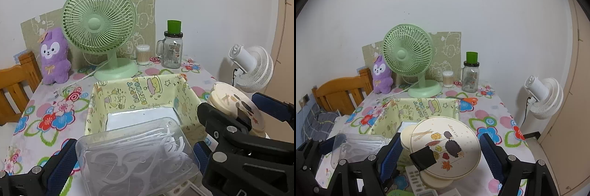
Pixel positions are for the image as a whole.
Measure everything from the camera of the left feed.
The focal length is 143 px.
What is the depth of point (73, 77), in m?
0.540
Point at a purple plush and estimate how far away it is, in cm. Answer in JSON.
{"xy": [53, 59], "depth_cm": 46.2}
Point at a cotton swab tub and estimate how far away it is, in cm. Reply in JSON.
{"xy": [143, 54], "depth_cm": 55.7}
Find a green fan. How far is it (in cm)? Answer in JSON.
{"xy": [99, 26], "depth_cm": 33.2}
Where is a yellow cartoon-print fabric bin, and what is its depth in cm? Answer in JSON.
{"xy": [141, 98], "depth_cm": 33.8}
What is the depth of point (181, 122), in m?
0.312
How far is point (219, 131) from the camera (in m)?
0.080
